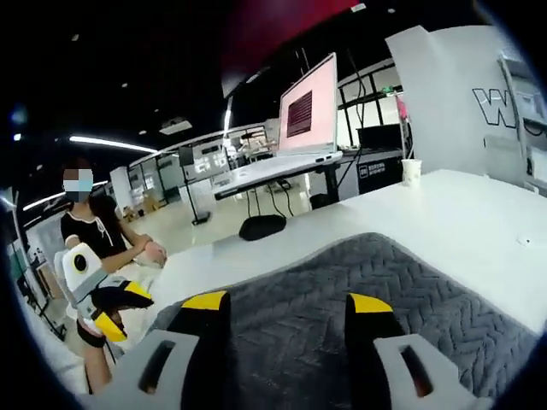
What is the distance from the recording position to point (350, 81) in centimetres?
310.3

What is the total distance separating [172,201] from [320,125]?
18.498ft

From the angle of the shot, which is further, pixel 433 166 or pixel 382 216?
pixel 433 166

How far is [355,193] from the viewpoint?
2.036 metres

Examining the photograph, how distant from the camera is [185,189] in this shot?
121.72 inches

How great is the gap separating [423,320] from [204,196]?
141.75 inches

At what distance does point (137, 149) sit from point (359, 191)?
20.198ft

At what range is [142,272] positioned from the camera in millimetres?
501

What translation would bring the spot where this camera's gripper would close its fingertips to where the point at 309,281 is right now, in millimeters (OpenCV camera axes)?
(17, 22, 71)

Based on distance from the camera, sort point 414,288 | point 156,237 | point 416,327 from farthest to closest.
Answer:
point 156,237
point 414,288
point 416,327

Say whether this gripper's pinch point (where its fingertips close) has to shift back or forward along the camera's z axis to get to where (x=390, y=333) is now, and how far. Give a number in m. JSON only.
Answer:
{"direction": "back", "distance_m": 0.067}

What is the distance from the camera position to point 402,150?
2.045 m

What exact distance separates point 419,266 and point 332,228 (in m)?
0.187

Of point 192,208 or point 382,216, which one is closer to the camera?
point 382,216

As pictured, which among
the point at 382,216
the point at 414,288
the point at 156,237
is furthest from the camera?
the point at 156,237

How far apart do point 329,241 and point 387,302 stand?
0.524 ft

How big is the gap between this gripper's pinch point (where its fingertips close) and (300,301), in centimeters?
5.8

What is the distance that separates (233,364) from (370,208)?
38.9 centimetres

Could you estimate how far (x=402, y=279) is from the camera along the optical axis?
159mm

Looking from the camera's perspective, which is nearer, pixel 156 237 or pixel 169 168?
pixel 156 237

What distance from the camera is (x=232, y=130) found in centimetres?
480.8

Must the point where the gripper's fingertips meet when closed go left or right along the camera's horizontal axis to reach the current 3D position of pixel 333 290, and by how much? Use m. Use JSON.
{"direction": "right", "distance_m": 0.041}

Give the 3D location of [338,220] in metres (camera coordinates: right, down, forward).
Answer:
(0.111, 0.013, 0.361)

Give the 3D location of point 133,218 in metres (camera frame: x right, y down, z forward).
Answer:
(-4.829, 0.124, 4.274)

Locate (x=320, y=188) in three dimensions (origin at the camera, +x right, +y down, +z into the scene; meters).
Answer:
(0.524, -0.389, 2.654)

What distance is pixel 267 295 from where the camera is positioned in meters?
0.190

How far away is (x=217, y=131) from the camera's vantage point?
4749 mm
